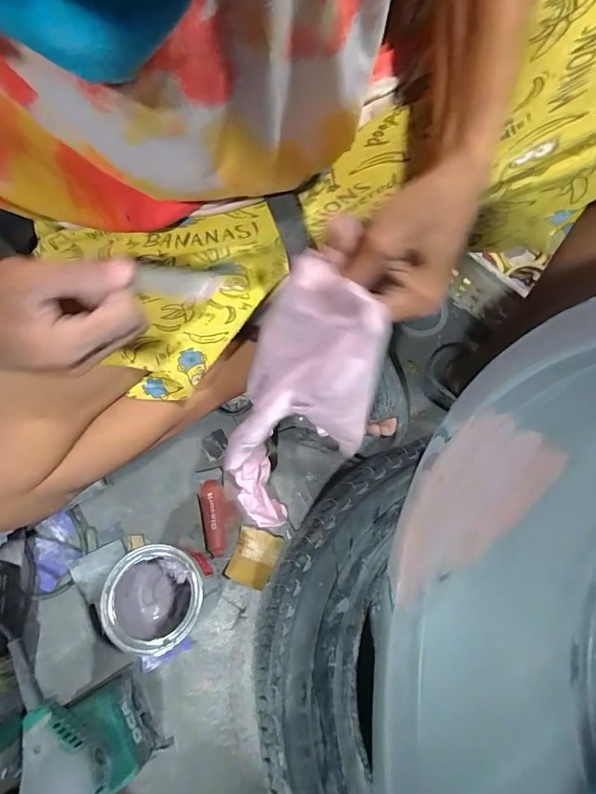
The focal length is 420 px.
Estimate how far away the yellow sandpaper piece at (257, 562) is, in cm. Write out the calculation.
Opposite edges: (265, 530), (243, 586)
True span ≈ 8.1 cm
Apparent span = sqrt((265 - 243)^2 + (586 - 530)^2) = 60 px
Depth = focal length * true span / apparent span = 420 * 8.1 / 60 = 56.7 cm
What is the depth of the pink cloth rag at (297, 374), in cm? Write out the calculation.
Opposite edges: (333, 266), (260, 528)
True span ≈ 25.5 cm
Apparent span = sqrt((333 - 260)^2 + (528 - 266)^2) = 272 px
Depth = focal length * true span / apparent span = 420 * 25.5 / 272 = 39.4 cm
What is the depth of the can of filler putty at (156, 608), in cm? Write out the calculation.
Opposite edges: (150, 544), (150, 657)
True span ≈ 13.3 cm
Apparent span = 657 - 544 = 113 px
Depth = focal length * true span / apparent span = 420 * 13.3 / 113 = 49.4 cm
